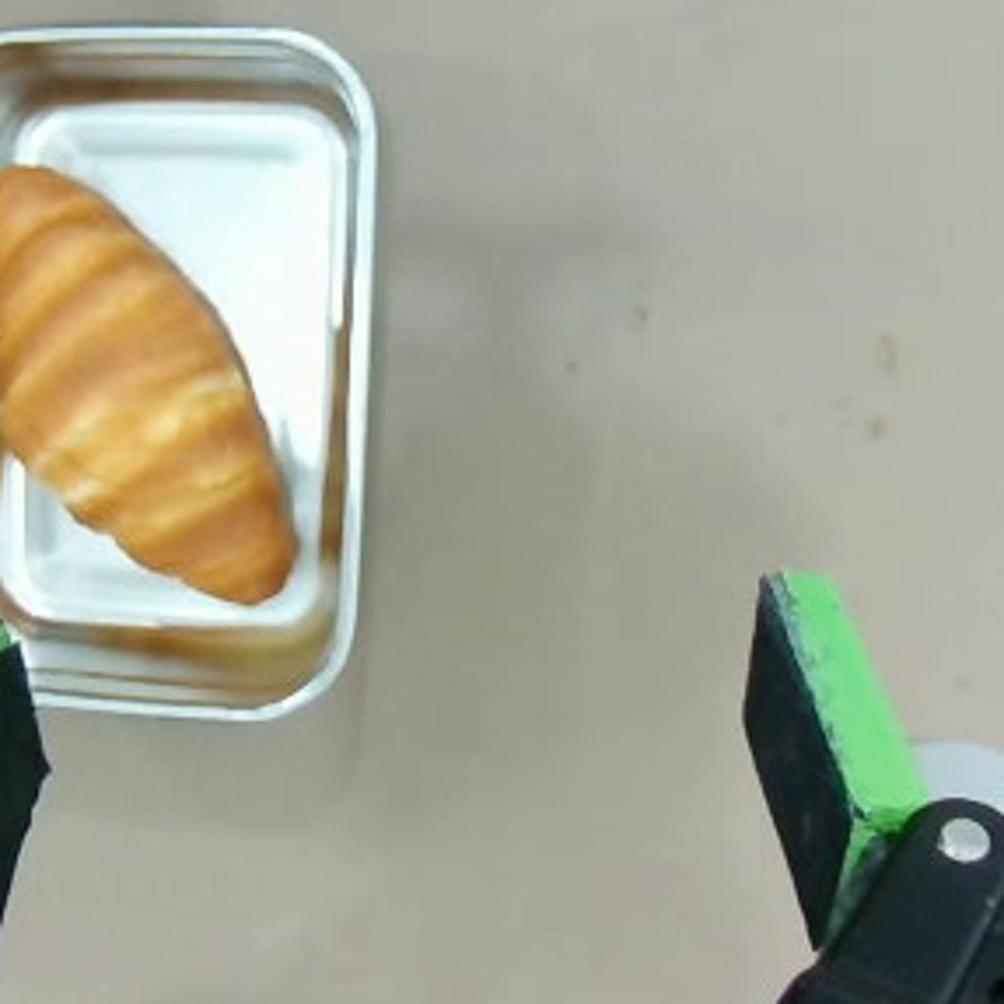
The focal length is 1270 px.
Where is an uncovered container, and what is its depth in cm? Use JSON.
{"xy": [222, 134], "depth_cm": 38.5}
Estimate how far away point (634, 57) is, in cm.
38.1
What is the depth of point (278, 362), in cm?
38.5
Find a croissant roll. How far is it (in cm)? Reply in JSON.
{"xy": [124, 393], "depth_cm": 34.7}
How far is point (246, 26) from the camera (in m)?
0.387
